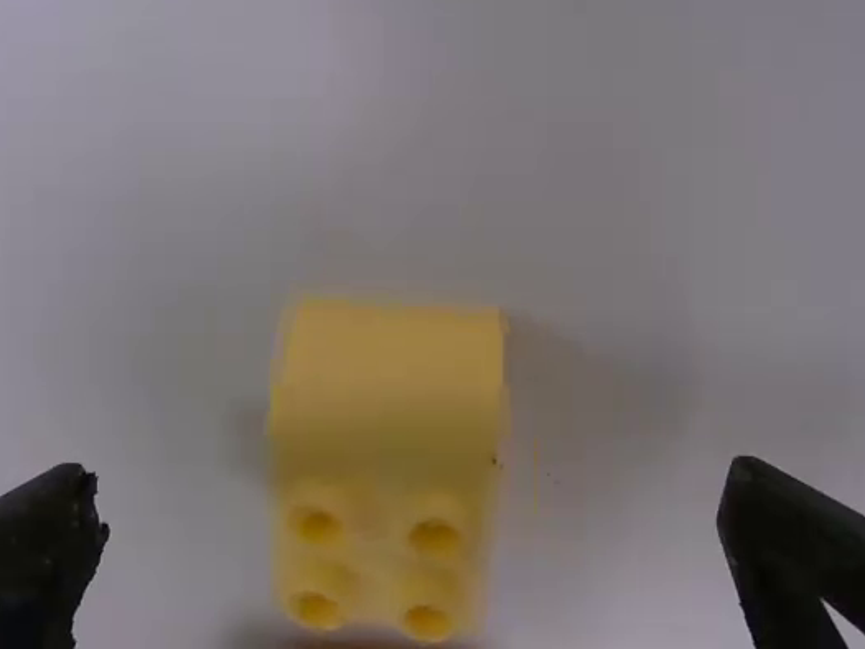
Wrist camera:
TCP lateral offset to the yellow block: Left by 0.3 centimetres
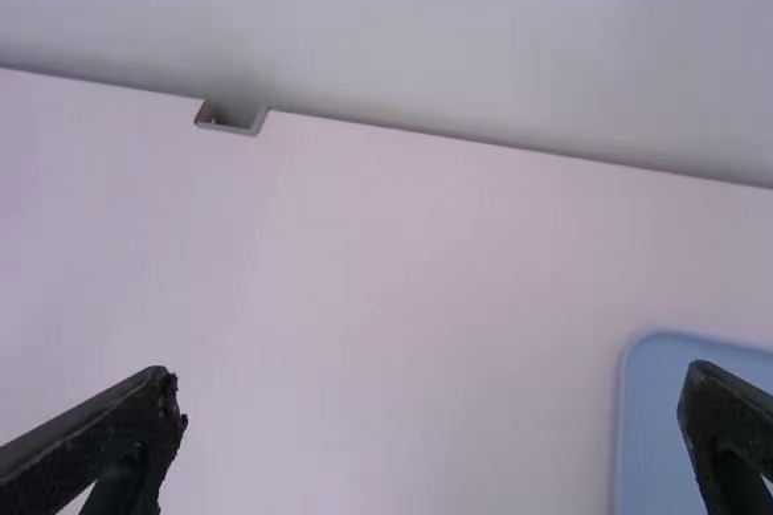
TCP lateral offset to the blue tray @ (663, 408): Right by 16.0 centimetres
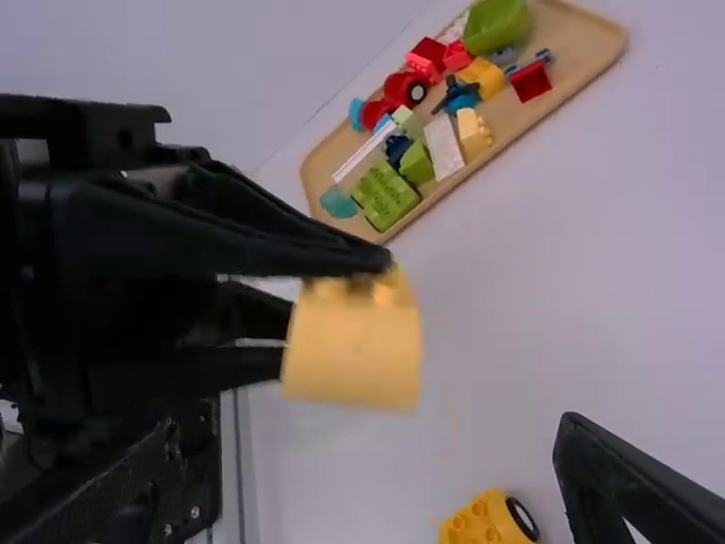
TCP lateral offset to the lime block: Right by 2.0 centimetres
